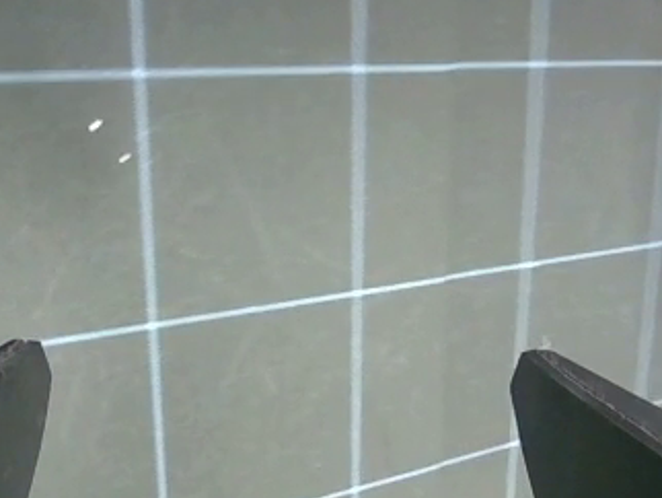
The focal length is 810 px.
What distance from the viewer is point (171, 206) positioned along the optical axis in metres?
0.35

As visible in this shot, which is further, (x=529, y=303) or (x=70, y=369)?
(x=529, y=303)

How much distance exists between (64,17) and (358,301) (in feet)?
0.62

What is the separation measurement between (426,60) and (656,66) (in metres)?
0.16

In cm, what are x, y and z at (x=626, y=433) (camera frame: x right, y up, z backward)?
(3.7, -2.3, -10.1)

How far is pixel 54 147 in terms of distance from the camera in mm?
316

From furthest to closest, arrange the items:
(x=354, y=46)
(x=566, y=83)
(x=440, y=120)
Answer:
(x=566, y=83) > (x=440, y=120) > (x=354, y=46)

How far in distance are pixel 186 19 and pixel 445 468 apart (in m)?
0.28

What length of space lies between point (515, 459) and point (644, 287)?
0.13 m

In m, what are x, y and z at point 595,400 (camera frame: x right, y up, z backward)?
(0.036, -0.021, -0.112)

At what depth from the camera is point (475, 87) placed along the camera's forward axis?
411 mm

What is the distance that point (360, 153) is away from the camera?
0.39 metres

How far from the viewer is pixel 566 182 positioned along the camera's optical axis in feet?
1.49

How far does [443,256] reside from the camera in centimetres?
42.3

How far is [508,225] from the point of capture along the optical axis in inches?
17.34

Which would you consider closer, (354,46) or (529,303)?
(354,46)

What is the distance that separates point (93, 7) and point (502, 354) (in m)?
0.28

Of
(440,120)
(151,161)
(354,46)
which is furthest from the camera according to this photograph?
(440,120)

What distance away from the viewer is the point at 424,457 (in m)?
0.45

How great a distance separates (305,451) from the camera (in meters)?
0.41

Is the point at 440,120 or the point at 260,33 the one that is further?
the point at 440,120

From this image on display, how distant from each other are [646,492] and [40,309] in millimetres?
279

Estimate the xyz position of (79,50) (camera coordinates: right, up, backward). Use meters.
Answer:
(-0.099, 0.078, -0.314)
